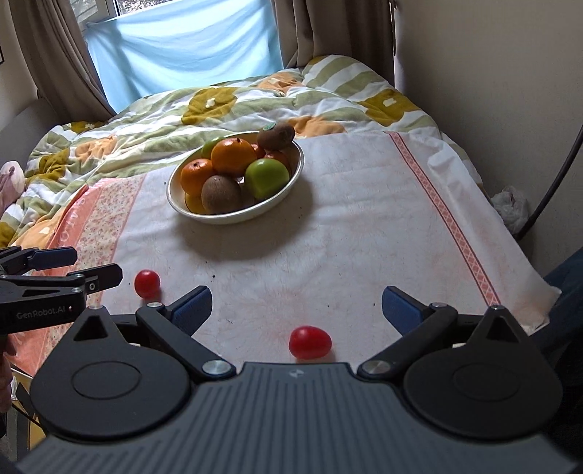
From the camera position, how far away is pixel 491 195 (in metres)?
0.786

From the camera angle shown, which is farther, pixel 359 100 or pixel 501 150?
pixel 359 100

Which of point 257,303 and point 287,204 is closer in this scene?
point 257,303

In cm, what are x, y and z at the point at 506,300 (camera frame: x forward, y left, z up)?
(21.2, -22.1, -8.0)

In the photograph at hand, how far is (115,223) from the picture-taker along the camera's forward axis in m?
0.378

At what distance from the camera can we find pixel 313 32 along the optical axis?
104.4 cm

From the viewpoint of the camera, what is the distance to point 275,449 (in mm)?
34

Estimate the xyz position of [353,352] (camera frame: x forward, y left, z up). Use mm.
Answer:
(220, -52, -114)

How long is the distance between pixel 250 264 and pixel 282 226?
0.064 meters

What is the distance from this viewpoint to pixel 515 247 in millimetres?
198

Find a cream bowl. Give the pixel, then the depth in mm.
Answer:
[233,218], 319 mm

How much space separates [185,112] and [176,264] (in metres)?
0.940

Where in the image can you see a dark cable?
(558, 175)

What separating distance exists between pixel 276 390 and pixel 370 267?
0.804 feet

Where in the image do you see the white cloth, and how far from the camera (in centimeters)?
(364, 226), 31.7 centimeters

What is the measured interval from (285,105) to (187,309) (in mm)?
916

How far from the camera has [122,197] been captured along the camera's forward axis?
42.5 centimetres

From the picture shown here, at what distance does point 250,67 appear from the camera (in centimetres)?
140.8

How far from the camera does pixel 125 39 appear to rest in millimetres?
1112

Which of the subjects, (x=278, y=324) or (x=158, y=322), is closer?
(x=158, y=322)
